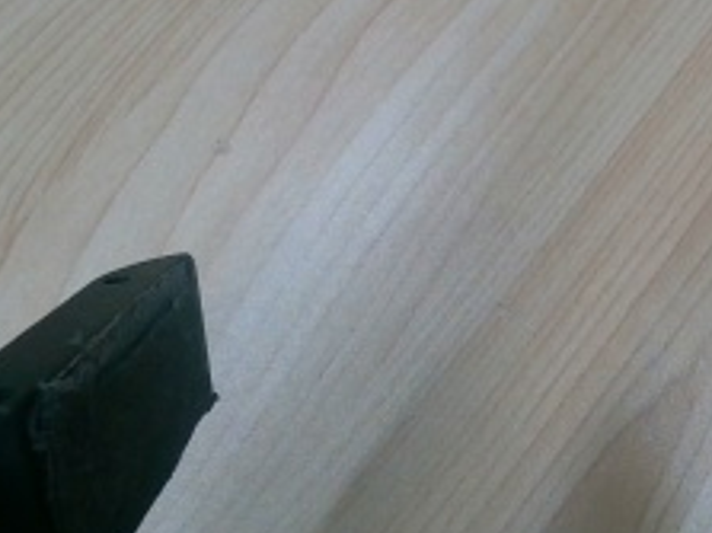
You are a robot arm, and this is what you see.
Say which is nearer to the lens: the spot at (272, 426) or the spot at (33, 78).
the spot at (272, 426)

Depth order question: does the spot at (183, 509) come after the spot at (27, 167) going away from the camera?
no

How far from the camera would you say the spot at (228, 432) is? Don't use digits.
fourteen centimetres

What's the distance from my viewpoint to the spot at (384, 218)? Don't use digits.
fifteen centimetres

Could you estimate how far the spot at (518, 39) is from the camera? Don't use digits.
seventeen centimetres

